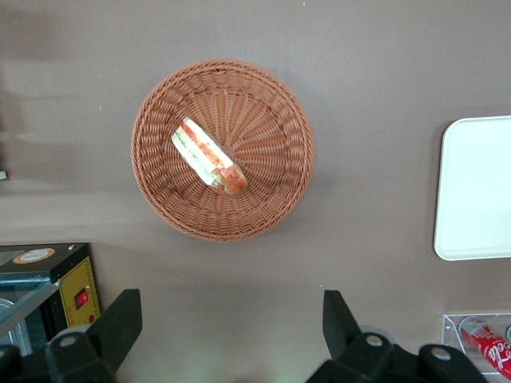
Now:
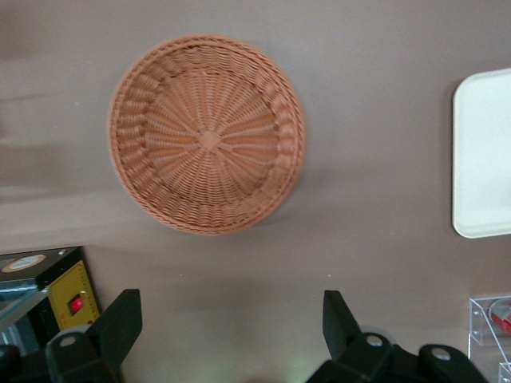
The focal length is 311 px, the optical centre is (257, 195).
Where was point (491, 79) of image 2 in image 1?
[475, 123]
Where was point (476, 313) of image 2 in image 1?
[448, 327]
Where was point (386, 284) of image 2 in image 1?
[371, 297]
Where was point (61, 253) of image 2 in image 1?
[70, 248]
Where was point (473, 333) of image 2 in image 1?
hidden
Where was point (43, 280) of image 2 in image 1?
[56, 273]
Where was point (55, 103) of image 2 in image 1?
[79, 105]
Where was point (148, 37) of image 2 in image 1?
[176, 55]
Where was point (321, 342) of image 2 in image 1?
[308, 347]
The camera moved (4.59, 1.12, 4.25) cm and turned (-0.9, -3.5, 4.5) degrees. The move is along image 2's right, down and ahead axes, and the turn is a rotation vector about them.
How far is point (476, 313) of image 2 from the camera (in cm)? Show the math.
Match in image 1: (448, 327)
Lens distortion: small
With the camera's turn undone = (448, 327) rotated by (0.9, 3.5, -4.5) degrees = (484, 310)
Disparity in x = 484 - 476 = 8 px, too small to triangulate
Depth by eye ≈ 56.9 cm
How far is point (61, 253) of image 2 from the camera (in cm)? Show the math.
Match in image 1: (70, 248)
Lens distortion: small
With the camera's turn undone = (70, 248) rotated by (0.9, 3.5, -4.5) degrees = (100, 255)
Disparity in x = 100 - 61 = 39 px
Pixels from centre = 100 - 257 = -157 px
Depth = (focal length · move right - pixels from centre · move ahead) / disparity = (311 · 4.59 - (-157) · 4.25) / 39 = (1427.49 - (-667.25)) / 39 = 2094.74 / 39 = 53.7 cm
